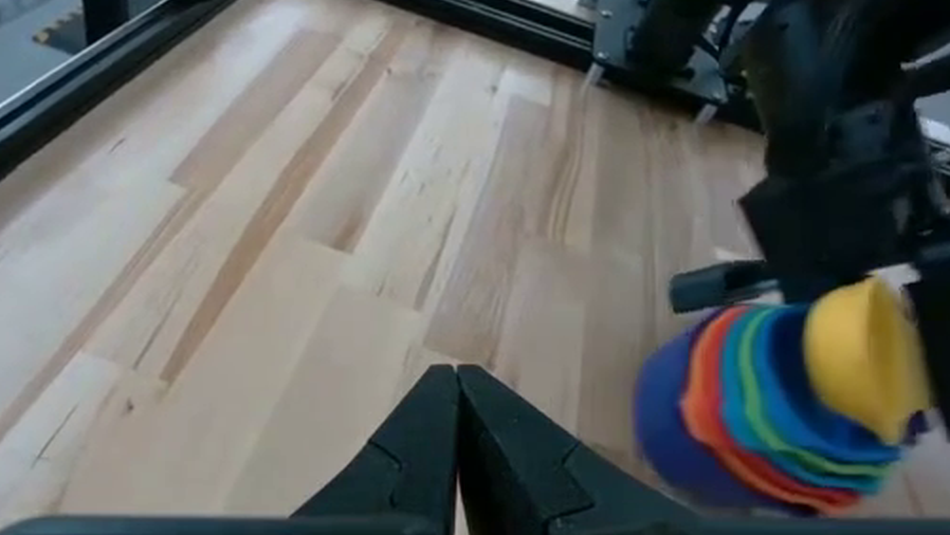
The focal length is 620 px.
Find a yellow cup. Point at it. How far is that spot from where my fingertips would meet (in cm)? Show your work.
Where the fingertips would meet: pixel (461, 395), depth ≈ 11.0 cm
Yellow cup: pixel (859, 348), depth ≈ 20.0 cm
Ahead = object depth - fingertip depth = 20.0 - 11.0 = 9.0 cm
Right of the fingertips ≈ 14.0 cm
Down from the fingertips ≈ 0.1 cm
Straight-line distance = √(ahead² + right² + down²) = √(9.0² + 14.0² + 0.1²) = 16.6 cm
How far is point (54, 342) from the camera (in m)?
0.264
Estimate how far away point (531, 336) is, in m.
0.330
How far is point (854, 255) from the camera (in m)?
0.253
